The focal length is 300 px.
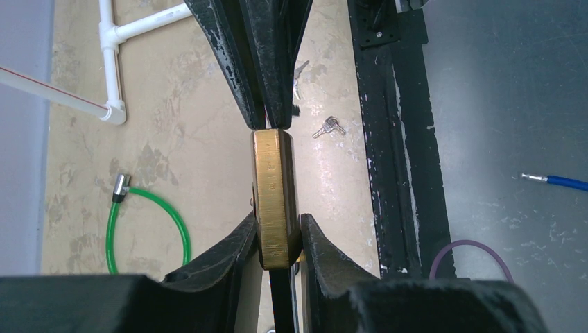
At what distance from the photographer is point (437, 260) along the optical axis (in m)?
0.45

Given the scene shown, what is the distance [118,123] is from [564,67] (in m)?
0.80

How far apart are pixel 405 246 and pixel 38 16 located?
981 millimetres

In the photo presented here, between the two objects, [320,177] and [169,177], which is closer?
[320,177]

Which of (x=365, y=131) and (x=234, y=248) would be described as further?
(x=365, y=131)

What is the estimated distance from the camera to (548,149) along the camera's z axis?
436 millimetres

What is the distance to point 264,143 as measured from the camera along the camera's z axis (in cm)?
9.6

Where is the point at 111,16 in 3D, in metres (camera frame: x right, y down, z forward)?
(-0.415, -0.338, 0.655)

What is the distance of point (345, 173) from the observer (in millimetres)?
509

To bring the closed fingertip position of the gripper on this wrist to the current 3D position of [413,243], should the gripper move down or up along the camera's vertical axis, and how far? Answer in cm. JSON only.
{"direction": "down", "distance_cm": 9.3}

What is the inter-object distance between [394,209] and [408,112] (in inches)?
6.35

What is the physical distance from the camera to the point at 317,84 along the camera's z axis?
543 millimetres

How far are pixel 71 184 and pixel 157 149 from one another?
0.23 m

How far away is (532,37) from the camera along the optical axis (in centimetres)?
46.1

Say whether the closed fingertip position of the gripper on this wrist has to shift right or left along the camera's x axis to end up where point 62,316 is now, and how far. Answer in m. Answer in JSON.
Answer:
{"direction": "left", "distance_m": 0.016}

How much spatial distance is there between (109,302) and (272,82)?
0.09 metres

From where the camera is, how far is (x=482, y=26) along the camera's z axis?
1.577ft

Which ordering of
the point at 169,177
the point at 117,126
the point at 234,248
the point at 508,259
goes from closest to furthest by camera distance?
the point at 234,248, the point at 508,259, the point at 169,177, the point at 117,126

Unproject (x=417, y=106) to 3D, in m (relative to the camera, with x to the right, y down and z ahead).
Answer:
(0.196, -0.103, 0.489)

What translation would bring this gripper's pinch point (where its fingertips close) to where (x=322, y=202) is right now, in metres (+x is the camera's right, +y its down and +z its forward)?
(0.049, 0.033, 0.363)

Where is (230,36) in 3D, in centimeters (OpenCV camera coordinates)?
(-2.2, -4.4, 9.8)

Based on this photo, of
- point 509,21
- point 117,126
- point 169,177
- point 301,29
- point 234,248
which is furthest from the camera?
point 117,126

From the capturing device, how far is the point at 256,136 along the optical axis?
0.315 feet

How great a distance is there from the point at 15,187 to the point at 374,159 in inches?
29.68

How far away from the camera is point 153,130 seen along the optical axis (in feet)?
2.01

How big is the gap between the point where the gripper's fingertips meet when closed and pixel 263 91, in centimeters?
6.5

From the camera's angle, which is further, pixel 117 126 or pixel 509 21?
pixel 117 126
